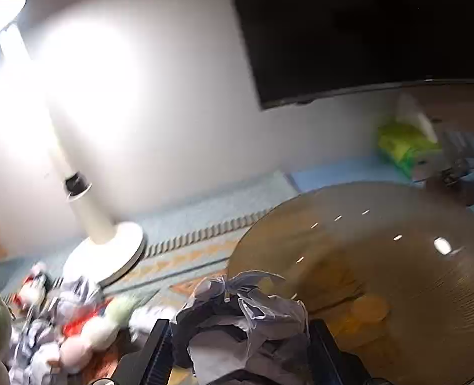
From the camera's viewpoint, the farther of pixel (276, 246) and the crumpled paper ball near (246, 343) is pixel (276, 246).
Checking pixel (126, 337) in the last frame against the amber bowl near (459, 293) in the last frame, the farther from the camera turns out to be pixel (126, 337) in the last frame.
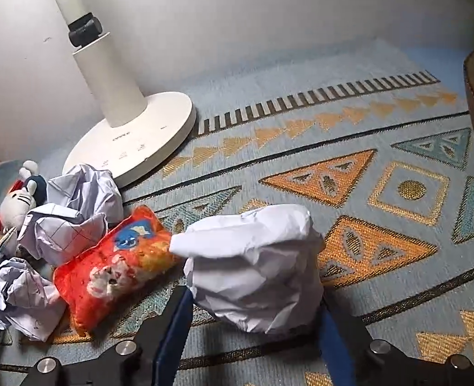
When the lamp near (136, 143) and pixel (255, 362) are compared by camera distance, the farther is the lamp near (136, 143).
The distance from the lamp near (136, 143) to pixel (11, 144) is 28.6 cm.
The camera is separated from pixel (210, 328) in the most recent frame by 12.7 cm.
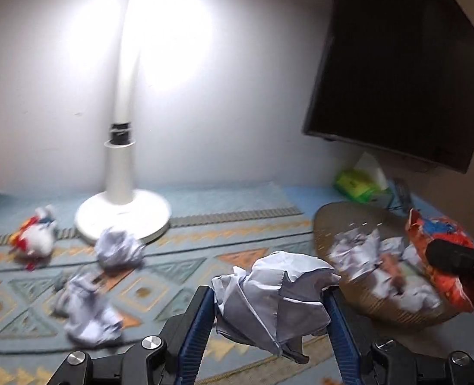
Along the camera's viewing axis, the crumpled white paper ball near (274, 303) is 9.7 cm out.
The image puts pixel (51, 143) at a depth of 38.1 cm.
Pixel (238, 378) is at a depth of 20.3 cm.
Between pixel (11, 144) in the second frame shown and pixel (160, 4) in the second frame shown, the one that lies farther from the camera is pixel (11, 144) in the second frame shown.
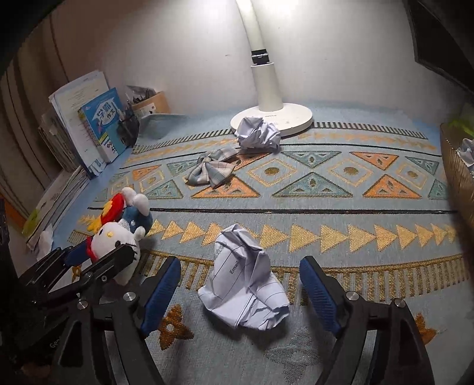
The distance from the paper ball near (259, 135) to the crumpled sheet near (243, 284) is 19.2 cm.
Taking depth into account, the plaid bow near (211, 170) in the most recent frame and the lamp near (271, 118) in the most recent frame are 16.0 cm apart.
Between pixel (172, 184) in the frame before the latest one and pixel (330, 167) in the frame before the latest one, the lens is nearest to pixel (172, 184) in the frame before the latest one.
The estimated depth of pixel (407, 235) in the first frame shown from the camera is 30.1 cm.
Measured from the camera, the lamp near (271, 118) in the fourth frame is 29.3 cm away.
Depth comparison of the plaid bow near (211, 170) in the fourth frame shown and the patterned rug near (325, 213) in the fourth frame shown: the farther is the plaid bow.
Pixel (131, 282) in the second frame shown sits 14.1 cm from the camera.
